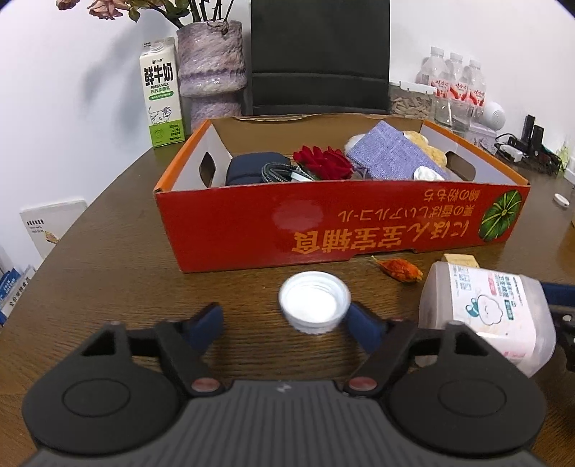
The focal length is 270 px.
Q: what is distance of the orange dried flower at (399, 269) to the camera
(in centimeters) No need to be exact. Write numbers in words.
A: Eighteen centimetres
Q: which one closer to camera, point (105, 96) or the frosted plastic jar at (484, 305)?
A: The frosted plastic jar at (484, 305)
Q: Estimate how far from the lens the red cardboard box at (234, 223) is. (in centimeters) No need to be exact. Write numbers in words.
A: Seventeen centimetres
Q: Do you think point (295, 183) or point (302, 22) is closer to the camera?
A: Point (295, 183)
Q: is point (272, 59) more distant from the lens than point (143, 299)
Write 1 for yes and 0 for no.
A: 1
